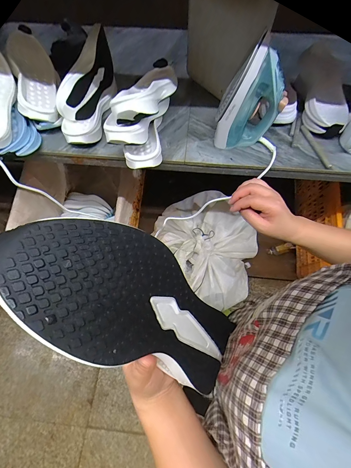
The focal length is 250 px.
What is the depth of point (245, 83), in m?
0.489
